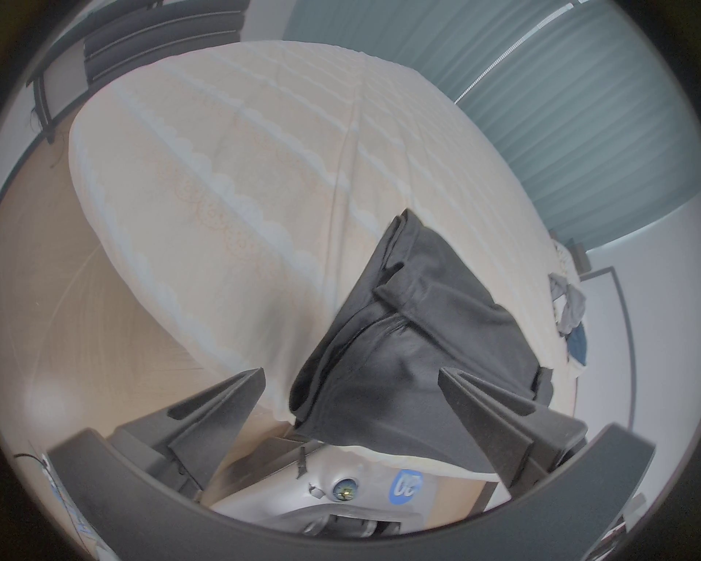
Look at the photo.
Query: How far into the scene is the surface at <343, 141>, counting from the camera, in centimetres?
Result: That's 17.1 centimetres.
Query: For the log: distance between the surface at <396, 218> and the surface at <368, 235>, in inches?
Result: About 1.6 inches, straight-line.
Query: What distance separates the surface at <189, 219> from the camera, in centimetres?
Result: The camera is 9.2 centimetres from the surface at <189, 219>.
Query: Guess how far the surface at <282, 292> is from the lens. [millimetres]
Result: Around 109 millimetres.
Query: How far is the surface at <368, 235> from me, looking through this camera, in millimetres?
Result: Approximately 152 millimetres.
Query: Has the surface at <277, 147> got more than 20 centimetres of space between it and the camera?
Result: No.
